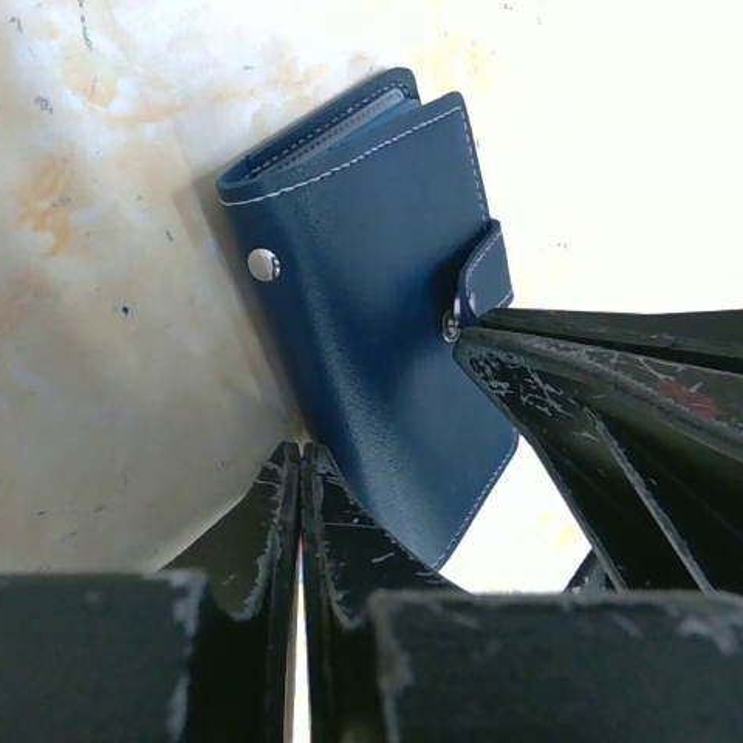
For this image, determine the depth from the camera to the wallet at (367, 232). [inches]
5.6
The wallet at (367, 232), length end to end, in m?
0.113
